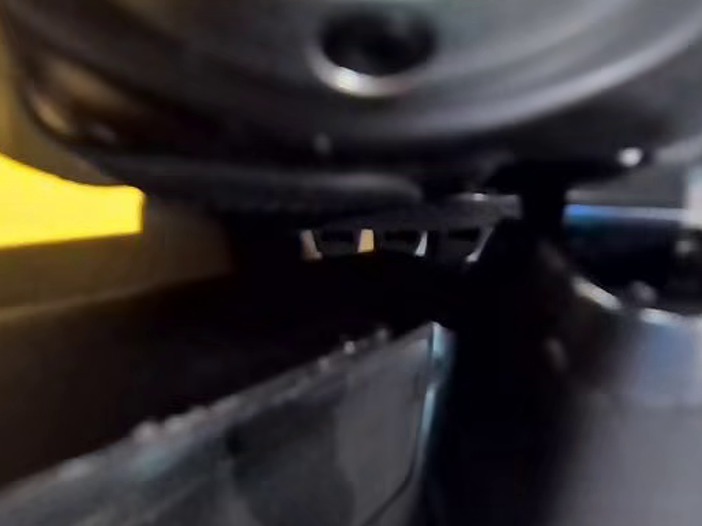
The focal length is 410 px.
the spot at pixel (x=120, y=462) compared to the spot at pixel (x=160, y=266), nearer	The spot at pixel (x=120, y=462).
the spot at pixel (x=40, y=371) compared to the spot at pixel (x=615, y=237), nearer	The spot at pixel (x=615, y=237).
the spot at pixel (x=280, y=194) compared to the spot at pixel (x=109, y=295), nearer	The spot at pixel (x=280, y=194).
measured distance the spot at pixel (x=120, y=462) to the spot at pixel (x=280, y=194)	5 cm.
